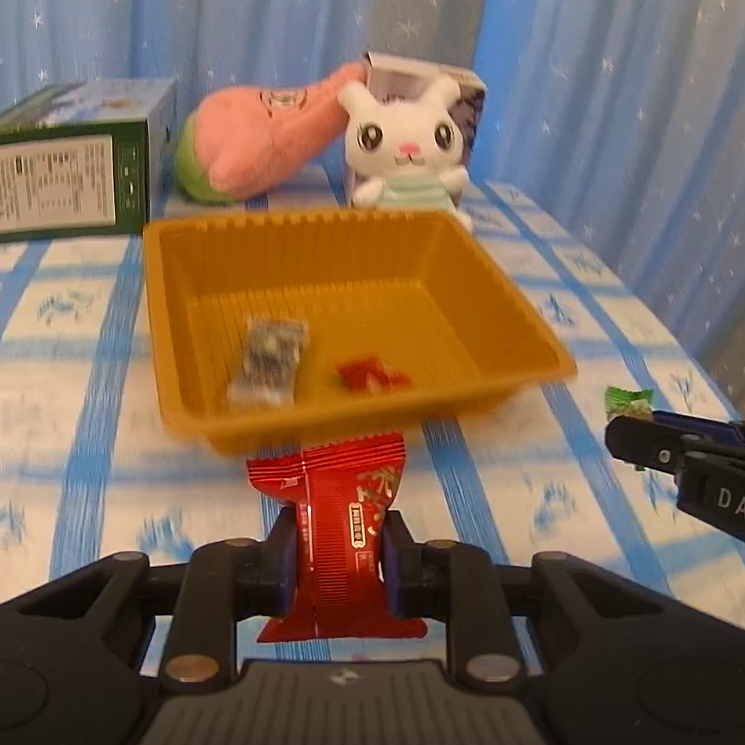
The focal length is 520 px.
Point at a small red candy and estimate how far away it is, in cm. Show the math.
Pixel: (372, 374)
Edge pixels: (340, 379), (399, 371)
Size in the image = √((399 - 340)² + (379 - 371)²) = 60 px
Physical size ≈ 4.2 cm
Distance = focal length · physical size / size in the image = 520 · 4.2 / 60 = 36.4 cm
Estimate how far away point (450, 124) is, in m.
0.465
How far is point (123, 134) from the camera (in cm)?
40.6
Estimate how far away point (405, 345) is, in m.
0.410
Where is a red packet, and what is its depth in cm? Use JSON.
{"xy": [340, 533], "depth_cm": 13.8}
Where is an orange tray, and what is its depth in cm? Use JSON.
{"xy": [522, 347], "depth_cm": 36.8}
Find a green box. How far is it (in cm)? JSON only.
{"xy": [65, 168], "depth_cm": 41.1}
